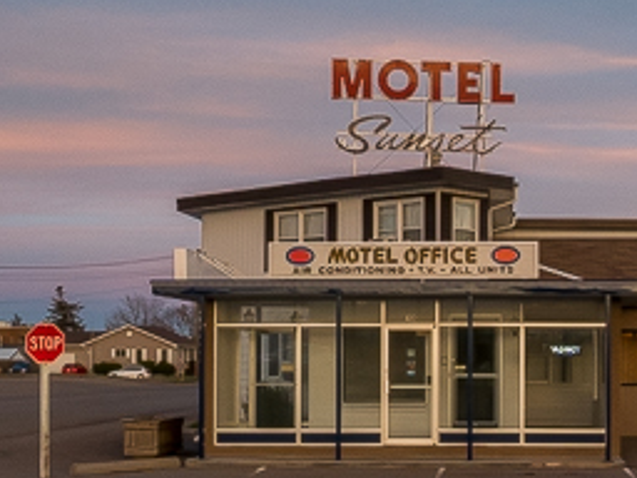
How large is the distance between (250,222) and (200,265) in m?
5.31

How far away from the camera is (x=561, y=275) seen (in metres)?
27.5

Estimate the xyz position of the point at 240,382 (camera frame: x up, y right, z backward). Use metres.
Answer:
(-2.72, -1.47, -26.34)

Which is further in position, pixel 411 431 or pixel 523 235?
pixel 523 235

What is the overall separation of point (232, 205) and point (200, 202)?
1.03 m

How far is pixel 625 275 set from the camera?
30355mm

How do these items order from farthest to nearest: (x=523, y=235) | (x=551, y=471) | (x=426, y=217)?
(x=523, y=235) > (x=426, y=217) > (x=551, y=471)

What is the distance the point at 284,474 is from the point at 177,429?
4041 millimetres

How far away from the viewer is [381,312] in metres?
26.0

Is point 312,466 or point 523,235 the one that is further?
point 523,235

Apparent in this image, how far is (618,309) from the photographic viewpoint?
90.6ft

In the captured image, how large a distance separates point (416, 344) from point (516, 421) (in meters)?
2.38

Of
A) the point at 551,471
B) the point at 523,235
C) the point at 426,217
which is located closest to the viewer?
the point at 551,471

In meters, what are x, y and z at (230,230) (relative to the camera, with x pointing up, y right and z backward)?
(0.21, -2.18, -34.76)

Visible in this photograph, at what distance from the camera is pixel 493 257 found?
83.9 ft

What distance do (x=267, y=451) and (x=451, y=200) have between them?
791cm

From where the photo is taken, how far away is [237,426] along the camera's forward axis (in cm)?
2620

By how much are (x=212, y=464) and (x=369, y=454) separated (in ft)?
9.47

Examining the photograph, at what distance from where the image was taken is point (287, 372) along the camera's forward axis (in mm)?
26189

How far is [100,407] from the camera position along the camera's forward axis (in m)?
51.8

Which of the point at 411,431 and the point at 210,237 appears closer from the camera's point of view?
the point at 411,431

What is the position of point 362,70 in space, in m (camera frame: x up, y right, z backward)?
(3.97, 1.04, -32.69)

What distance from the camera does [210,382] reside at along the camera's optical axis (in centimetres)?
2617
